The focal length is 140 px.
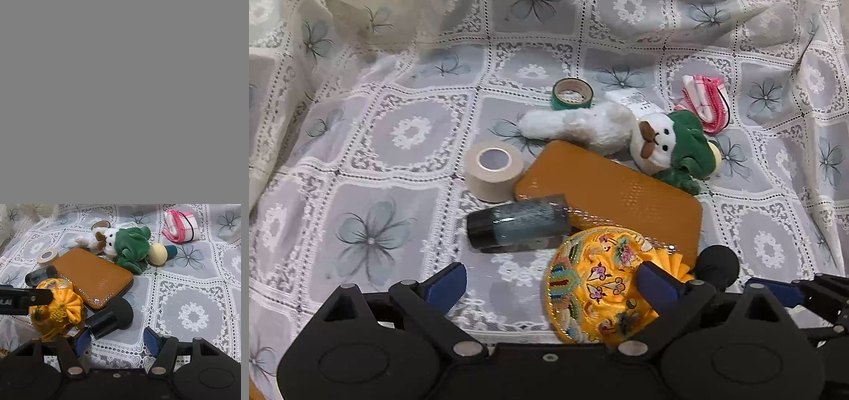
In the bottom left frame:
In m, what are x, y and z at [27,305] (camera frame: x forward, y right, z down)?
(0.098, -0.076, 0.004)

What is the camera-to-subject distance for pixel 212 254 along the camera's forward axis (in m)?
0.23

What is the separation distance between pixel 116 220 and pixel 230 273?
1.025 ft

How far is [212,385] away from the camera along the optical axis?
42 mm

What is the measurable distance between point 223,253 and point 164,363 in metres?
0.29

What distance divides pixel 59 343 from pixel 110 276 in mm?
138

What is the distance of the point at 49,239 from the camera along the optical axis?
32.2 cm

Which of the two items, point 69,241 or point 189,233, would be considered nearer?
point 189,233

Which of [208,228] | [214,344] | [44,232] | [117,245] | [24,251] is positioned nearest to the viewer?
[214,344]

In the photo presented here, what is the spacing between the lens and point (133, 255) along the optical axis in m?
0.20

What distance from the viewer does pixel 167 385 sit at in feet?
0.16

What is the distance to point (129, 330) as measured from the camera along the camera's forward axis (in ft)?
0.56

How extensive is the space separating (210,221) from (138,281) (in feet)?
0.82

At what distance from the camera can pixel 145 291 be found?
205 mm

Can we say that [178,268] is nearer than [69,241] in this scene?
Yes

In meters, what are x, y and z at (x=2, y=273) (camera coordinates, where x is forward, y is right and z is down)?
(0.264, -0.299, -0.069)

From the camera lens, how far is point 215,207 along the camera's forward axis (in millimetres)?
222

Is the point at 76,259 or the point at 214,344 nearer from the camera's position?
the point at 214,344

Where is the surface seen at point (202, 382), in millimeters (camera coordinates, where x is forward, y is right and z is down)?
(45, 34, 34)

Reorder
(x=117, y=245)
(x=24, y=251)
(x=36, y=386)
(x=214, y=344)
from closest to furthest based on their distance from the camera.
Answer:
(x=36, y=386)
(x=214, y=344)
(x=117, y=245)
(x=24, y=251)

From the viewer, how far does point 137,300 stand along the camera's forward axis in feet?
0.65

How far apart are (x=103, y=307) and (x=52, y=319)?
0.07 m

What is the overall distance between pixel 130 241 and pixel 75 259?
104 millimetres
